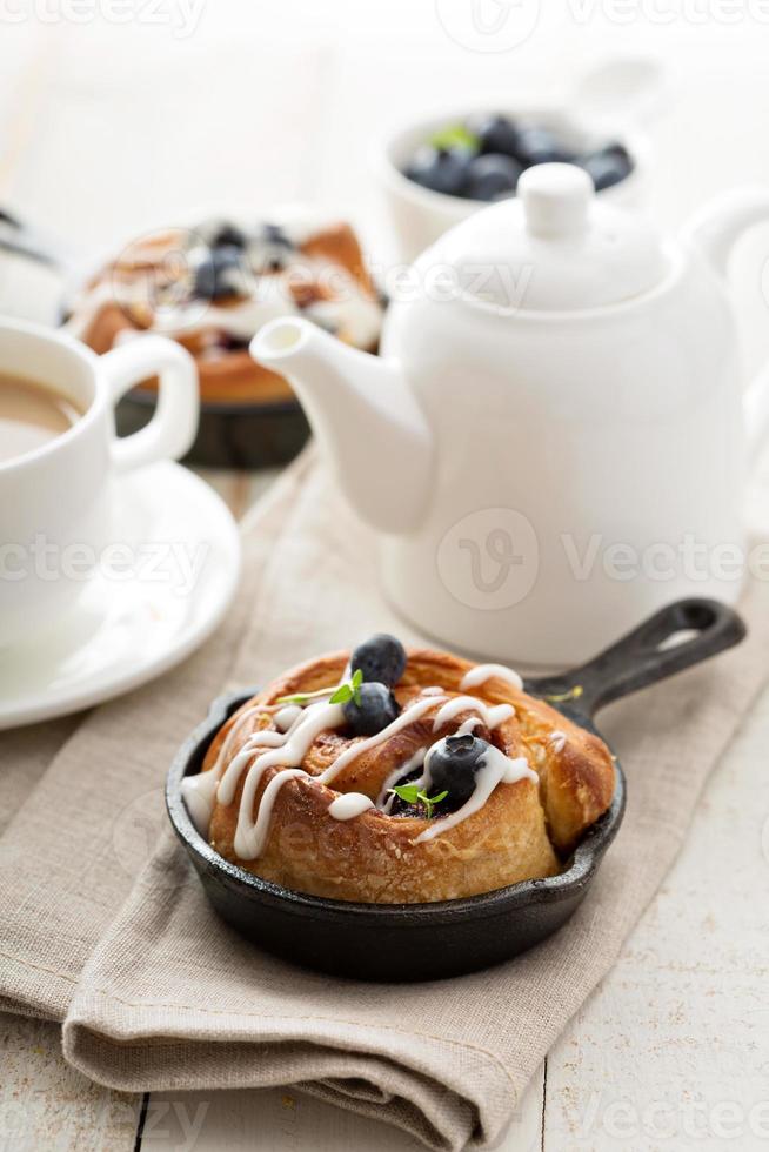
**Question:** Tell me how far into the scene the bowl of blueberries at (495, 166) sits, measured from the camera. Measure in inches.
**Answer:** About 30 inches

**Question:** What's the camera's distance to the glazed cinnamon roll at (399, 779) in inches?
**Answer:** About 21 inches

**Question:** What's the range from the camera to the cast iron skillet at (476, 915) in inches?
**Answer:** About 20 inches

**Question:** depth of the white ceramic bowl at (448, 212) relative to the teapot lid at (554, 248), how much more
Measure in inches.
**Answer:** About 5 inches

**Question:** Is the gap between the camera and the blurred cinnamon bun at (231, 295) smaller than 60 inches? Write 1 for yes and 0 for no.
**Answer:** 1

**Question:** How far away does the point at (510, 347) sit from the point where this was shot in inches?
**Answer:** About 24 inches

**Question:** I'd like the distance from the camera to the point at (747, 928). Measure in inches.
**Answer:** About 22 inches

**Question:** How far is the point at (751, 973) from me, looking through this camera in inches?
**Answer:** About 21 inches

